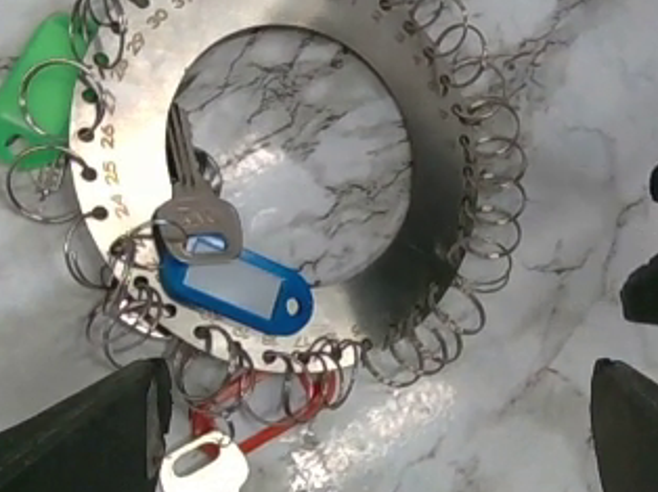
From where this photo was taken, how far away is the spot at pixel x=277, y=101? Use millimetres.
About 276 millimetres from the camera.

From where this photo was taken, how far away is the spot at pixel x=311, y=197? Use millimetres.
About 276 millimetres from the camera.

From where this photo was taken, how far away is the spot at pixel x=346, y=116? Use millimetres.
About 285 millimetres from the camera.

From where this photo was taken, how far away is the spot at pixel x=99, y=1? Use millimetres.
About 256 millimetres from the camera.

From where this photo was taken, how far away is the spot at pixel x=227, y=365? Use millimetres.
About 258 millimetres from the camera.

